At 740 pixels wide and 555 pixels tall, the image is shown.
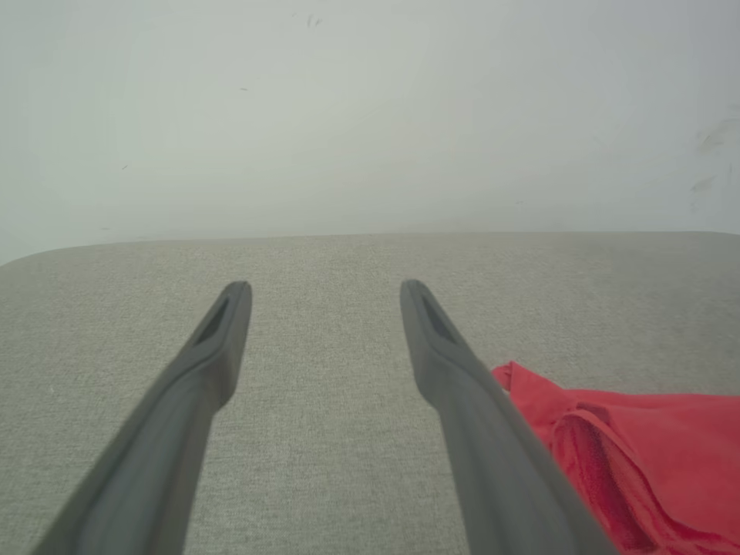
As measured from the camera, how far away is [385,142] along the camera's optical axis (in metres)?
0.62

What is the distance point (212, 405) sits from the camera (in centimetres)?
7.9

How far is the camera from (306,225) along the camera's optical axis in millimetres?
681

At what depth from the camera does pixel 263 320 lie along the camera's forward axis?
0.32m

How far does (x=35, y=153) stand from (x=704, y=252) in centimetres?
98.6

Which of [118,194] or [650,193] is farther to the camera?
[650,193]

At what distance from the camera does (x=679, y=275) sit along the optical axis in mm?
435

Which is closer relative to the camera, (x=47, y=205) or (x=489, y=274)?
(x=489, y=274)

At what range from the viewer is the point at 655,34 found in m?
0.60

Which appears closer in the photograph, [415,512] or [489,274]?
[415,512]

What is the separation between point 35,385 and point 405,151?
22.47 inches

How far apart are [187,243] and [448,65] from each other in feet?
1.53

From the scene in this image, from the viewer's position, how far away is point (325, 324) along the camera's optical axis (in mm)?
318

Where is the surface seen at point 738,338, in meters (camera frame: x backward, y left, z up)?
(-0.339, -0.320, -0.054)

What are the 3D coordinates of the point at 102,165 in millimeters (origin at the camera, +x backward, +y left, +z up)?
(-577, 439, 185)

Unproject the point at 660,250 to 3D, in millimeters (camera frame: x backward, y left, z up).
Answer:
(-498, -370, 35)

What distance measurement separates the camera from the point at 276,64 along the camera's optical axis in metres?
0.54

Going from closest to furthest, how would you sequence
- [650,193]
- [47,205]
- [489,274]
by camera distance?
[489,274] → [47,205] → [650,193]

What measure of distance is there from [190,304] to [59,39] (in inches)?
18.89

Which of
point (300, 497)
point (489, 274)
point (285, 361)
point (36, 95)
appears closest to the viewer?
point (300, 497)

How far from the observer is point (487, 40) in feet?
1.86

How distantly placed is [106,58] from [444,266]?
0.56 m

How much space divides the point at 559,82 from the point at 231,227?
1.977ft
